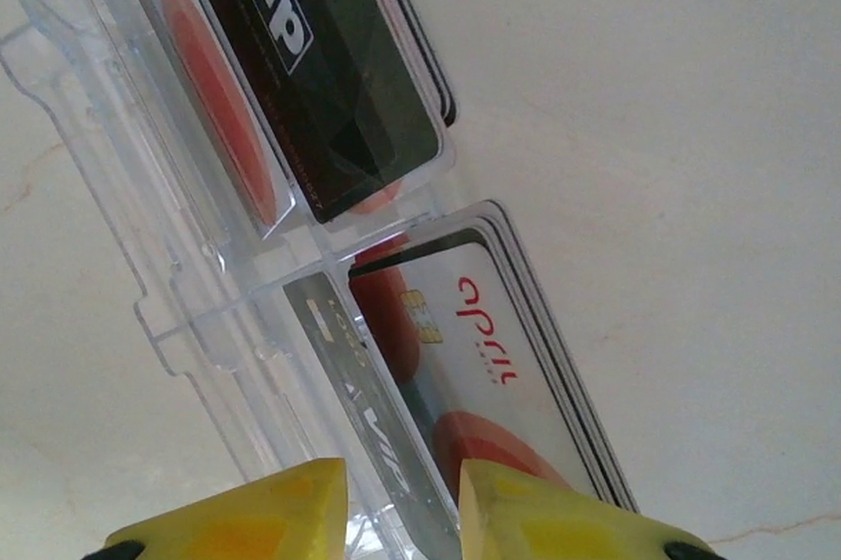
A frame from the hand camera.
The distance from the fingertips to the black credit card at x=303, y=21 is 3.2 inches.
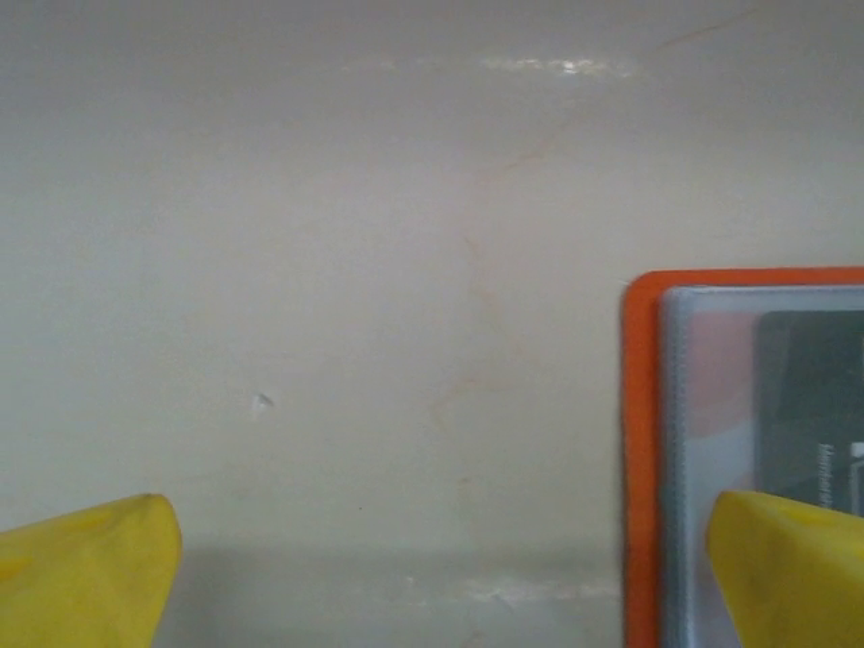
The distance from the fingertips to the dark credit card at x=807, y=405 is 3.6 inches.
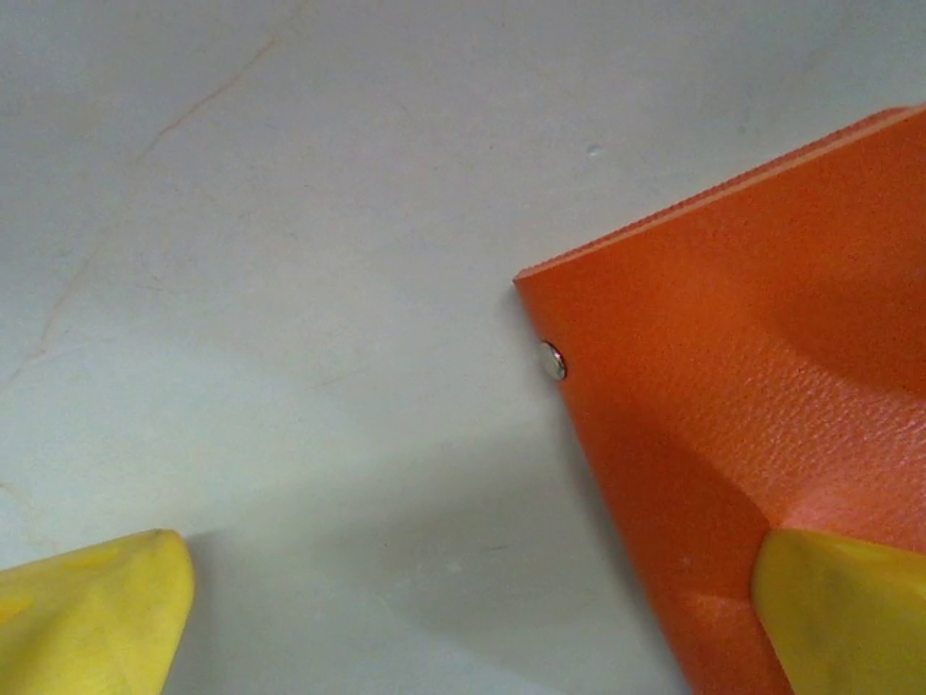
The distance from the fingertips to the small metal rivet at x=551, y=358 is 1.4 inches.
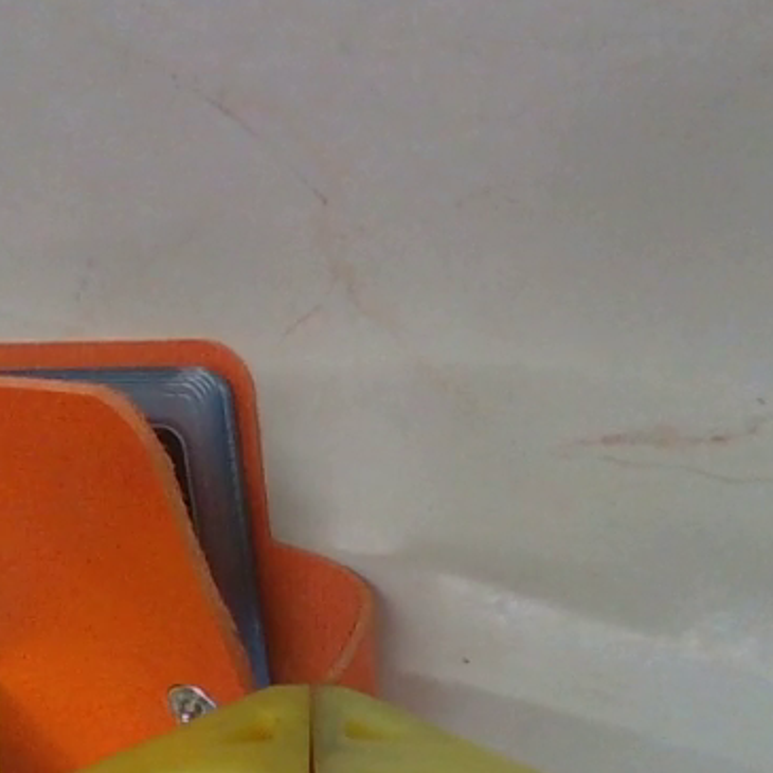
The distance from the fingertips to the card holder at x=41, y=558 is 1.8 inches.
